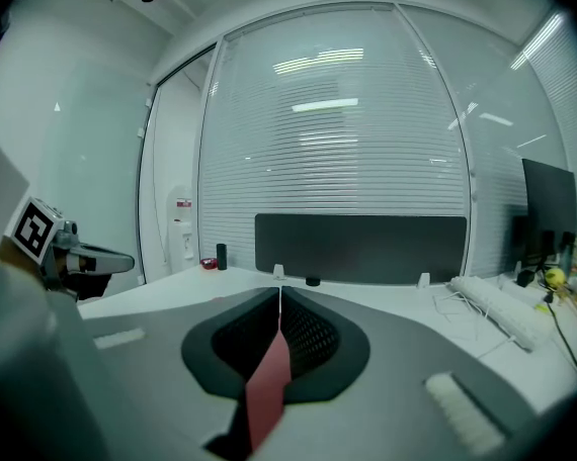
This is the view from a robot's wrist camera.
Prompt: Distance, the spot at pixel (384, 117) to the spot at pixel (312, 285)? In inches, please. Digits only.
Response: 26.1

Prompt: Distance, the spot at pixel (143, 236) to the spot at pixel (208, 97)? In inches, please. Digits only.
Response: 58.6

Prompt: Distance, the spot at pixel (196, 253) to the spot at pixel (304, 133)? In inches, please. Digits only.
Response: 31.1

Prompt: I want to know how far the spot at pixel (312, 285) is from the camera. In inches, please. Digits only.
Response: 20.8

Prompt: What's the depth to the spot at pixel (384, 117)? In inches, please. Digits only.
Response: 16.6

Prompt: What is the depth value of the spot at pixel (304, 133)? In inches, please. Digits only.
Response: 20.4

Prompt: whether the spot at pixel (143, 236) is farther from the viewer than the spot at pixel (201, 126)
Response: Yes.

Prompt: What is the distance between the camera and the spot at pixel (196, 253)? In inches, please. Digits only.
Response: 29.9

